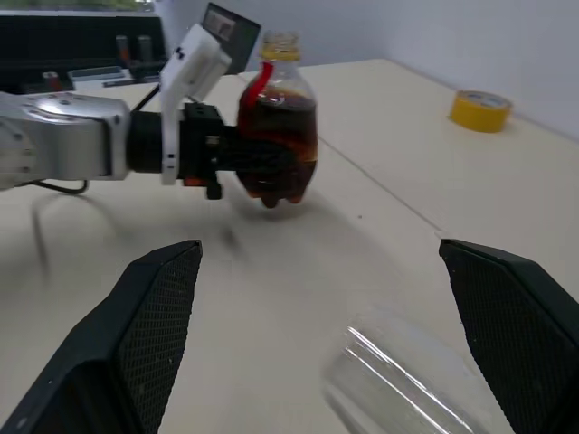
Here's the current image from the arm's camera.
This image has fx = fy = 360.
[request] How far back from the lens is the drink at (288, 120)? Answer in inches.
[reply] 11.8
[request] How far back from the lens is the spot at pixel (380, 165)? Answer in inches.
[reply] 17.6
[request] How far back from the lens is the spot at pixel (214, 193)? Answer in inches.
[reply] 12.4
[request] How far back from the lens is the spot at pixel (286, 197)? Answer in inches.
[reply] 13.7
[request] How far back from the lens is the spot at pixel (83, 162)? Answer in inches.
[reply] 10.6
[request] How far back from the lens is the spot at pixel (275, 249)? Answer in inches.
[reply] 12.5
